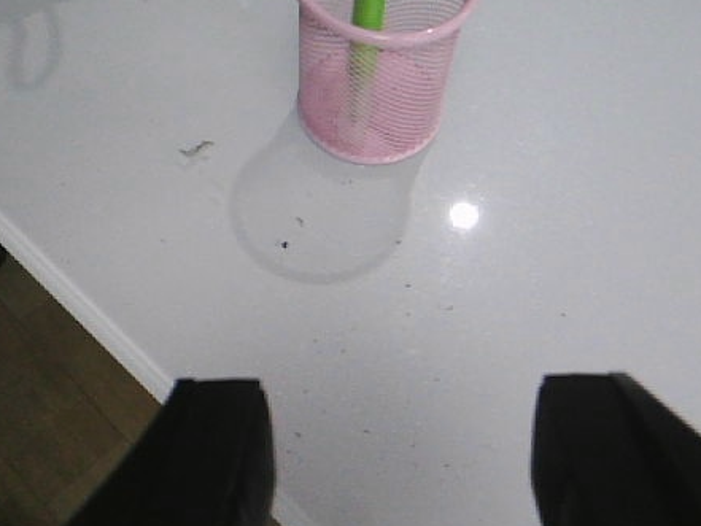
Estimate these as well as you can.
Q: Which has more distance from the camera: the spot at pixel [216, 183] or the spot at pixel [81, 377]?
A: spot at pixel [81, 377]
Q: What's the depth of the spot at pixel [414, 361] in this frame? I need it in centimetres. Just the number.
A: 37.0
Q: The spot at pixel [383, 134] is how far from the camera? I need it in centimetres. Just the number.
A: 39.8
